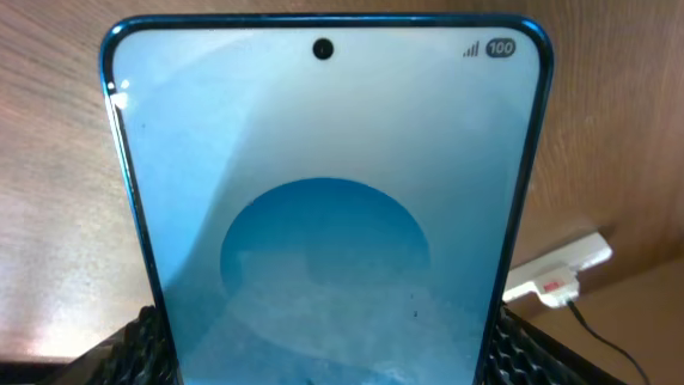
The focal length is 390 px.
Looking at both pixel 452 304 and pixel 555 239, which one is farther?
pixel 555 239

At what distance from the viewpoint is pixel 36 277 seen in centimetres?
26.5

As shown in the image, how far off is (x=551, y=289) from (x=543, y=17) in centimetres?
39.5

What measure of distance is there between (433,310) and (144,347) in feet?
0.202

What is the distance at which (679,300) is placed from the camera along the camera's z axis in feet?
2.493

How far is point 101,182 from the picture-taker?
210 mm

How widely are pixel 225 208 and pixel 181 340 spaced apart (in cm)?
3.6

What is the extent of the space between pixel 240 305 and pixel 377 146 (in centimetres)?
4.6

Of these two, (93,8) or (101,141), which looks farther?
(101,141)

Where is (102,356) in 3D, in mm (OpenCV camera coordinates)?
(-43, 29, 67)

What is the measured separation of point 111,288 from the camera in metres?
0.303

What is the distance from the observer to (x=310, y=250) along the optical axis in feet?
0.260

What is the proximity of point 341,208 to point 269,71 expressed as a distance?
0.094 ft

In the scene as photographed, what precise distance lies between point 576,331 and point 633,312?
0.360 feet

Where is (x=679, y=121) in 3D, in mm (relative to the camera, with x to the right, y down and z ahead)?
(287, -61, 335)

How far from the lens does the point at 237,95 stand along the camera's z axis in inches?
2.60

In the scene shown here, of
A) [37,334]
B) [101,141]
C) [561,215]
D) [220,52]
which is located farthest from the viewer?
[561,215]

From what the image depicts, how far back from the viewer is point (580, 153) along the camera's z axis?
33.4 centimetres

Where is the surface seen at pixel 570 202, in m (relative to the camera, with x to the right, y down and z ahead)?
(0.239, 0.011, 0.410)

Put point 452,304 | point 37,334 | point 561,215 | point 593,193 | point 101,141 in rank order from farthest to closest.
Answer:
point 561,215, point 593,193, point 37,334, point 101,141, point 452,304

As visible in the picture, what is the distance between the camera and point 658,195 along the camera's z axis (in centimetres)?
46.5

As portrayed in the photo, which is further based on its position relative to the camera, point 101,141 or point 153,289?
point 101,141

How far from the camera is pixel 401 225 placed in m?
0.078
